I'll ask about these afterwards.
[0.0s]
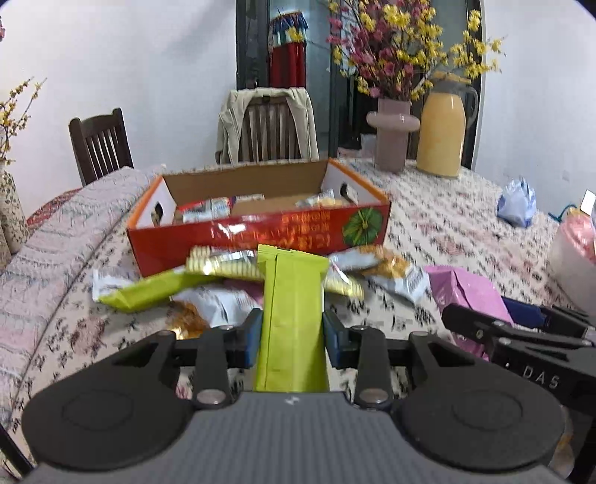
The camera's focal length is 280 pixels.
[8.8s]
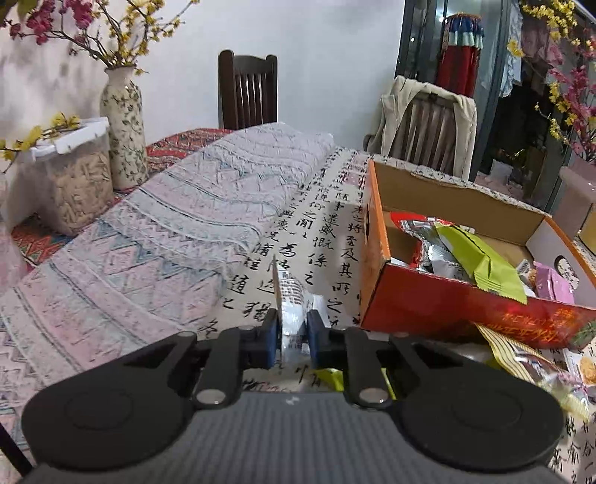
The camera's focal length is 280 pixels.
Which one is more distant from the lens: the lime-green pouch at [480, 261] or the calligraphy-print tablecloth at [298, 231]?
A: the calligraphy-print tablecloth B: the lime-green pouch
A
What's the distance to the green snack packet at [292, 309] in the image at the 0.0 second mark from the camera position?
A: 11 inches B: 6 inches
B
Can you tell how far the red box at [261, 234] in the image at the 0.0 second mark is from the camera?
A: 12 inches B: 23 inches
A
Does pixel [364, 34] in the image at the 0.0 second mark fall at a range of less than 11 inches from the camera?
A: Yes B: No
B
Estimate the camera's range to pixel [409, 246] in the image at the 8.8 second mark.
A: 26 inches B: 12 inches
B
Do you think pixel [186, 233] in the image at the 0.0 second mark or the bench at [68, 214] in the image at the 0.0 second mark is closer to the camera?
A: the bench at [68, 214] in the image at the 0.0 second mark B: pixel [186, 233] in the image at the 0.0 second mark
B
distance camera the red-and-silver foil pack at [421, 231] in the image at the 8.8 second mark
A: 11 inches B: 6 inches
A
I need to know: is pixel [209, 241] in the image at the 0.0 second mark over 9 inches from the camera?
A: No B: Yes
B
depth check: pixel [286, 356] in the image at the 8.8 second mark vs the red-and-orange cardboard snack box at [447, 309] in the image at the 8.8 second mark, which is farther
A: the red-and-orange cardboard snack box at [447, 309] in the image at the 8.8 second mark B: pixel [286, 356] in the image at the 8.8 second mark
A
